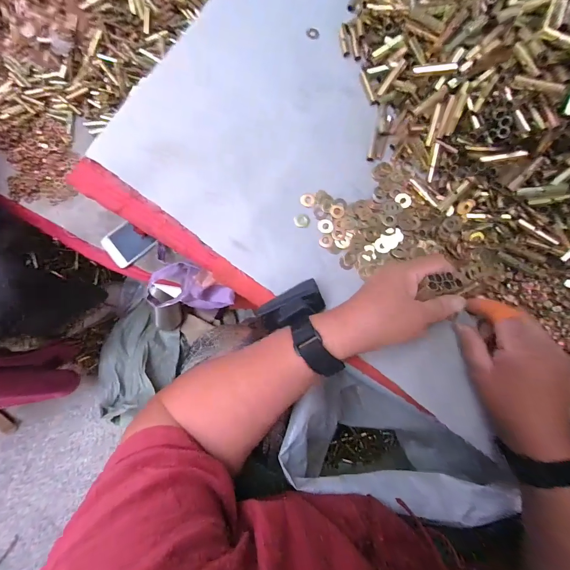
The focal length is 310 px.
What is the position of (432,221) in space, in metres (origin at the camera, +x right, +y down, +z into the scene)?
(0.170, -0.073, 0.355)

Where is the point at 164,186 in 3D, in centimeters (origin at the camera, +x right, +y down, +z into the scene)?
(-14.0, -11.4, 35.6)

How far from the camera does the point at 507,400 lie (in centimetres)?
30.2

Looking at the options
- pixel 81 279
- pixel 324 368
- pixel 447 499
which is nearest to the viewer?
pixel 324 368

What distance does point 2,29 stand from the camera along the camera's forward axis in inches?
24.58

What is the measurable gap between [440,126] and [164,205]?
1.079 feet

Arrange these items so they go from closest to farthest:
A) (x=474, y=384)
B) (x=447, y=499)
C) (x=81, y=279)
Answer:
(x=474, y=384)
(x=447, y=499)
(x=81, y=279)

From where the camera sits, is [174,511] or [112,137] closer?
[174,511]

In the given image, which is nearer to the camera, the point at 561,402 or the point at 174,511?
the point at 174,511

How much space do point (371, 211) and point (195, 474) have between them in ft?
1.020

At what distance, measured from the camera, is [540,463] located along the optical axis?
0.282 meters

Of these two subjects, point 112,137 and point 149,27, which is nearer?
point 112,137

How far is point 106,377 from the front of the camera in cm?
82.7

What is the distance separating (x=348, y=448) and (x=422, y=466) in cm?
27.3

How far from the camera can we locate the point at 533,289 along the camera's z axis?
13.60 inches

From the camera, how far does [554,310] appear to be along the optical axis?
1.134 ft

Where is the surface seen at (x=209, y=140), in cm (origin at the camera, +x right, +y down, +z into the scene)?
(-9.2, -17.6, 37.5)

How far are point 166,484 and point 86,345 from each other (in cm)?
85.5

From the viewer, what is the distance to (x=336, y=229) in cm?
35.6

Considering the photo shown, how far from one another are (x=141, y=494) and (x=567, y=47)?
1.677ft

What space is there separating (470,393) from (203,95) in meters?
0.467

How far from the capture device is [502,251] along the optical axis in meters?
0.348

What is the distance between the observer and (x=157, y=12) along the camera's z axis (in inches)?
21.84
